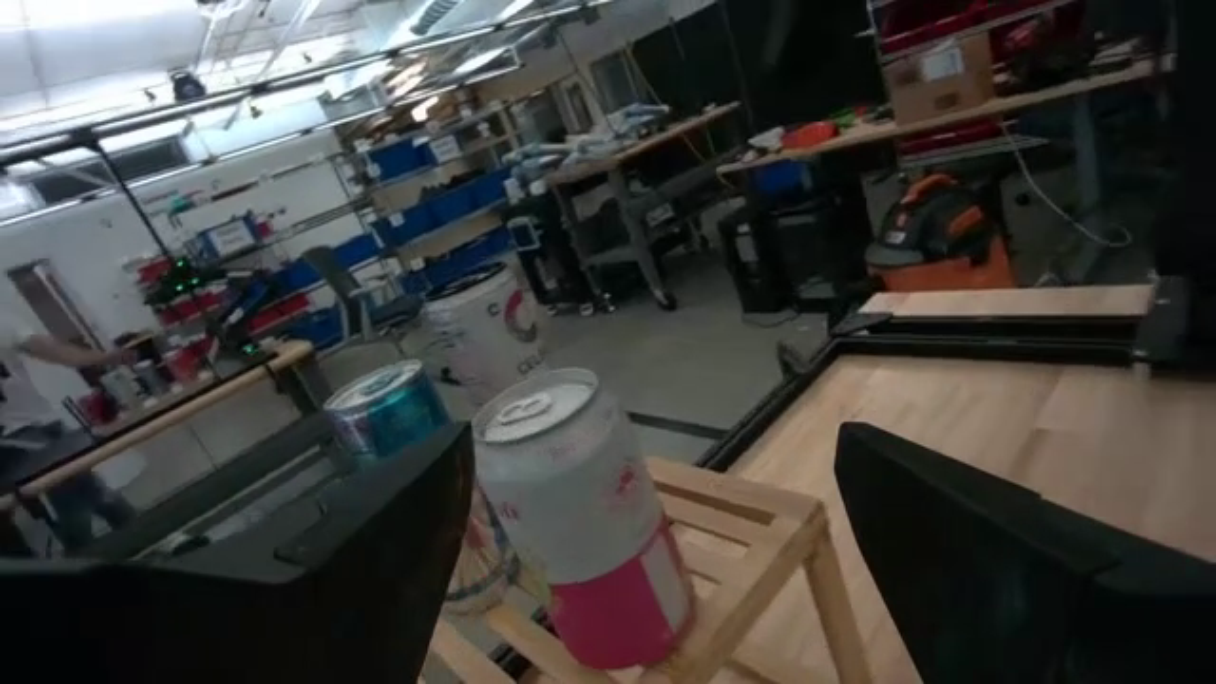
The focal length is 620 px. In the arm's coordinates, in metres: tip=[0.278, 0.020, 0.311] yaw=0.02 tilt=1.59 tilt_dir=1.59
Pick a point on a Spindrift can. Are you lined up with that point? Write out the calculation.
Spindrift can: pixel (386, 411)
Going straight down, the gripper lands: below the image
Offset right in the image ≈ -0.134 m
Offset up in the image ≈ 0.169 m
Image right, in the arm's axes = (cos(yaw), sin(yaw)) = (cos(0.02), sin(0.02)) = (1.000, 0.020)
Image up, in the arm's axes = (-sin(yaw), cos(yaw)) = (-0.020, 1.000)
Move = offset right * image right + offset up * image up = -0.134 * (1.000, 0.020) + 0.169 * (-0.020, 1.000) = (-0.137, 0.166) m
Target = tip + move = (0.278, 0.020) + (-0.137, 0.166) = (0.141, 0.186) m
Length of the move = sqrt((-0.137)^2 + 0.166^2) = 0.215 m
Lined up (within 0.02 m)? 0.215 >= 0.02, so no
